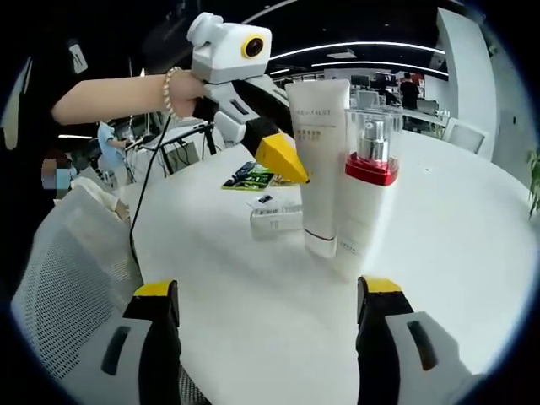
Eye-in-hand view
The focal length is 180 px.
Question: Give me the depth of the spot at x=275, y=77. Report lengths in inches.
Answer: 189.0 inches from the camera.

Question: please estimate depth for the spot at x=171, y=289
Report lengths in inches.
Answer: I'd estimate 3.5 inches.

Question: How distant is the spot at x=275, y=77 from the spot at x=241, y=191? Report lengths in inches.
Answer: 238.0 inches

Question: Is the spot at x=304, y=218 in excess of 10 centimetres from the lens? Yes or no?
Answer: yes

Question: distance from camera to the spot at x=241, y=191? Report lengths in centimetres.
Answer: About 37.7 centimetres.

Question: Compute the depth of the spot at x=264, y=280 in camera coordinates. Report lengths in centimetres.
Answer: About 19.2 centimetres.

